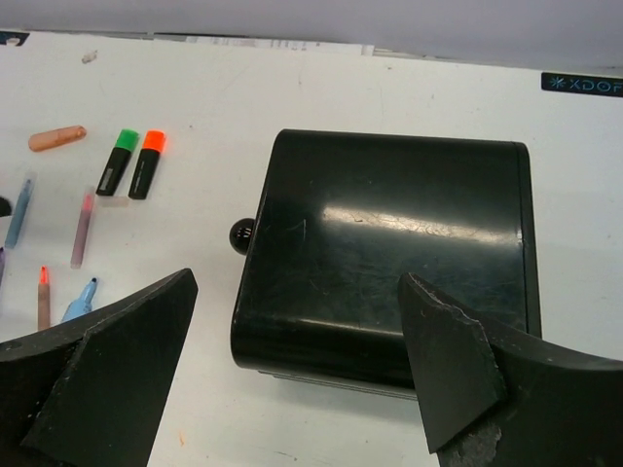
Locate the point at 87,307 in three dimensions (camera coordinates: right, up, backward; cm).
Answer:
(-27.3, -8.4, -45.9)

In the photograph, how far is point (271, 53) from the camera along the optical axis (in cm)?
60.1

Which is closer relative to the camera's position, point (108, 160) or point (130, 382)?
point (130, 382)

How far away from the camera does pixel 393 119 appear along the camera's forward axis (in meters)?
0.522

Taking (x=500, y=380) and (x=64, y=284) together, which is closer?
(x=500, y=380)

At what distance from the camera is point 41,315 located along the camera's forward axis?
0.462 meters

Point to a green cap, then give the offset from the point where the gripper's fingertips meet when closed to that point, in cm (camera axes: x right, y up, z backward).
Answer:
(127, 140), offset (-26.0, 15.9, -39.7)

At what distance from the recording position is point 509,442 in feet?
0.233

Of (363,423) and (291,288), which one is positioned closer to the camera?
(291,288)

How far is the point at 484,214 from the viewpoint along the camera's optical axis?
0.255 m

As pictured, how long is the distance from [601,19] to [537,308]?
481 mm

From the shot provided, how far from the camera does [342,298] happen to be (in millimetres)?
245

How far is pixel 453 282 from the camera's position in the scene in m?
0.240

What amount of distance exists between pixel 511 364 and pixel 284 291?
191mm

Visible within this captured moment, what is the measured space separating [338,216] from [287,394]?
0.740 feet

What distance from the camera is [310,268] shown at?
10.06 inches

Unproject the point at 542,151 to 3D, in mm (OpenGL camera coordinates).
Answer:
(291, 111, -476)

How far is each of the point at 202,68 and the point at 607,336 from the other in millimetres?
643

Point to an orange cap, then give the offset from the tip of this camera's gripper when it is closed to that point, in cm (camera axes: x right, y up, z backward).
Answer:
(146, 163), offset (-22.3, 12.1, -37.6)
